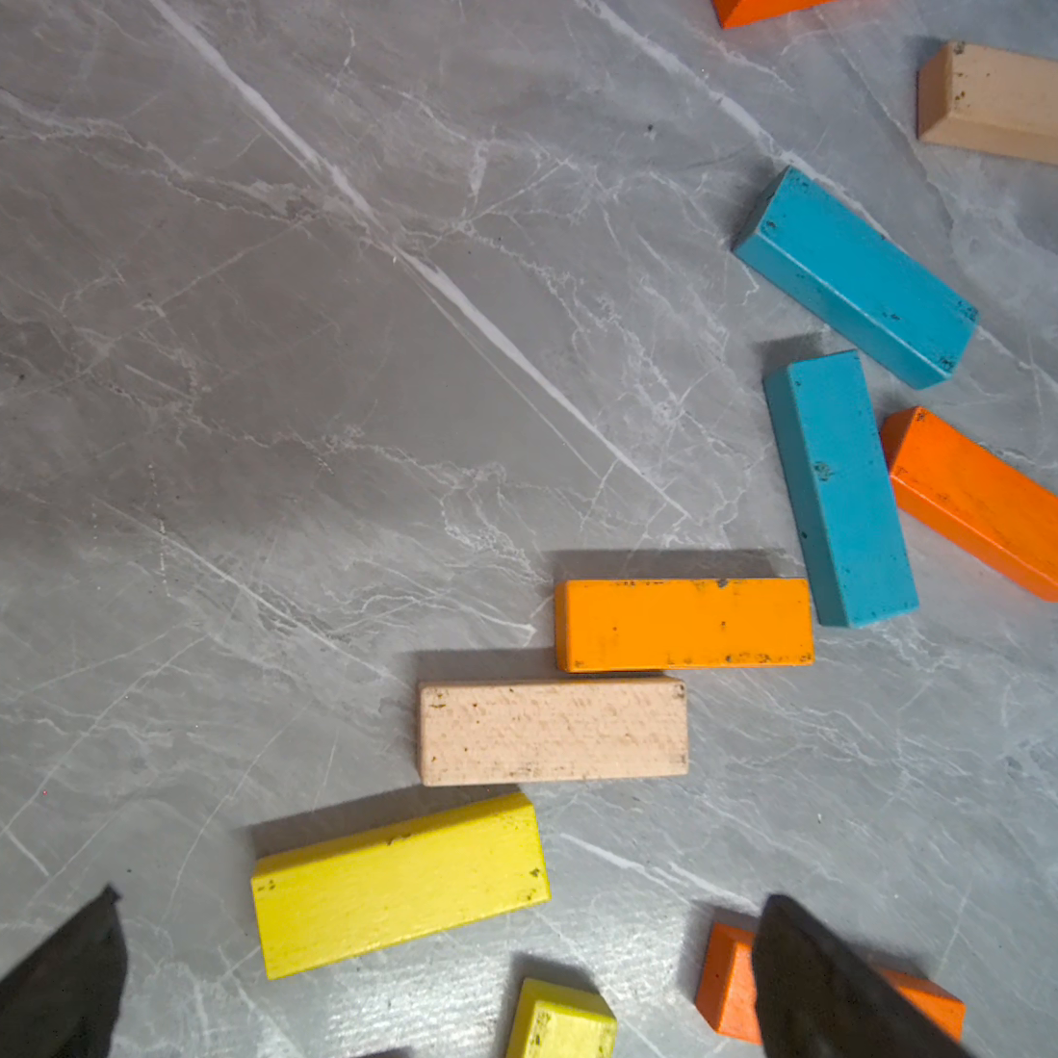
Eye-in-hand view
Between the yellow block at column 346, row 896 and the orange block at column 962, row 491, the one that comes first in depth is the yellow block.
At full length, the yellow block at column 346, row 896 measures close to 0.09 m.
